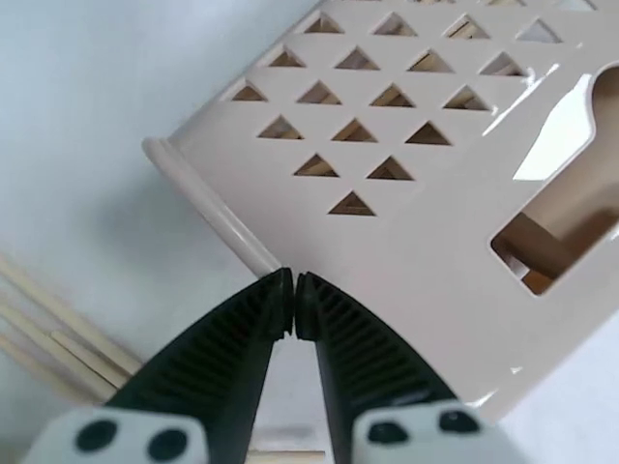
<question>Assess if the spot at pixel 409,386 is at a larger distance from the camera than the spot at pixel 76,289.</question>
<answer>no</answer>
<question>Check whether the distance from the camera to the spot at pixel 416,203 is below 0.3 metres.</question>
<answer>yes</answer>
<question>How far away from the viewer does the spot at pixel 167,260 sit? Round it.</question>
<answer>0.19 metres</answer>
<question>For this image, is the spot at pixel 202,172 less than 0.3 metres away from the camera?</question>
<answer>yes</answer>
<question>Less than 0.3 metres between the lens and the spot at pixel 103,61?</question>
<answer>yes</answer>
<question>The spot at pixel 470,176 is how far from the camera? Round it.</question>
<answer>0.15 metres</answer>
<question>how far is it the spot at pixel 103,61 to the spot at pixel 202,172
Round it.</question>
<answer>0.10 metres</answer>
